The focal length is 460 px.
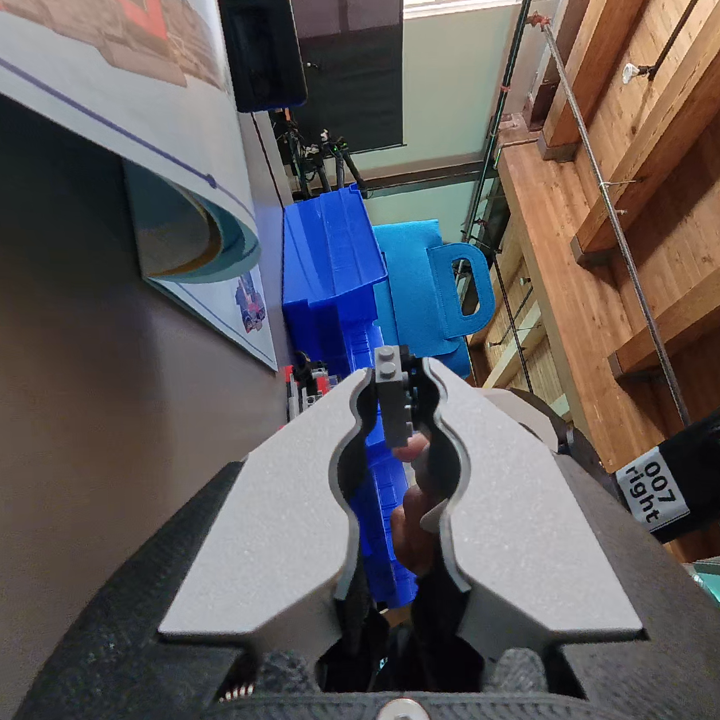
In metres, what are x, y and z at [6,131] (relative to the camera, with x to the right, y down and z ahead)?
(-0.069, -0.043, 0.106)

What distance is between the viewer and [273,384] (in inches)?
12.87

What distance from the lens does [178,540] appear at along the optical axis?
3.03 inches

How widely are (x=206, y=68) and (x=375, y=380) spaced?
90mm

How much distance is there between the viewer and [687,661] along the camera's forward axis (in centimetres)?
5.1

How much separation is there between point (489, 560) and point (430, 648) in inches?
7.37

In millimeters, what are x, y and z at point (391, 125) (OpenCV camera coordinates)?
(369, -2208, 4855)

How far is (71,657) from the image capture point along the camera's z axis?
60 mm

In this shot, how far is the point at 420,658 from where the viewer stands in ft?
0.715

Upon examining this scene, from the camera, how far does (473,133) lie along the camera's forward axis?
17.080 ft

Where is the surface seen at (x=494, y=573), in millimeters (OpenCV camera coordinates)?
(21, 34, 66)

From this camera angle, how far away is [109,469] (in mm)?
108

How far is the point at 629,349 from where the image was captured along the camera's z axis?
373.1cm

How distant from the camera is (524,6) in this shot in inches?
152.39
